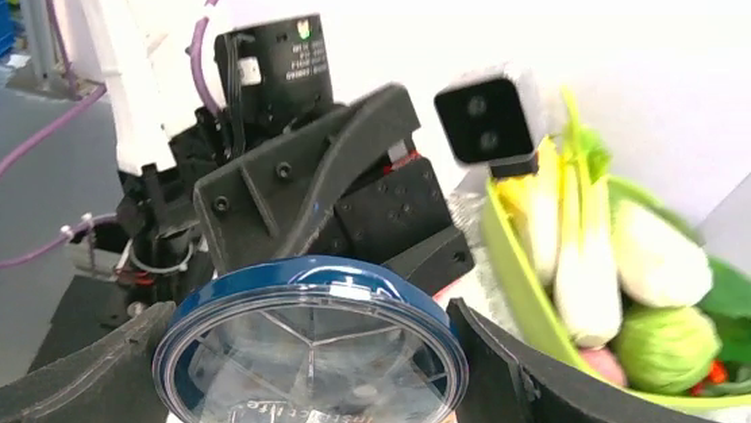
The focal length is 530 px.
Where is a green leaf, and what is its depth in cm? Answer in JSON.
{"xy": [728, 299], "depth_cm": 55.8}
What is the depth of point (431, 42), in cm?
69.6
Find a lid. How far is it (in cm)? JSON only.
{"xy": [314, 350], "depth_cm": 11.6}
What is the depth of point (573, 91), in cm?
72.3
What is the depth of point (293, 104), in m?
0.286
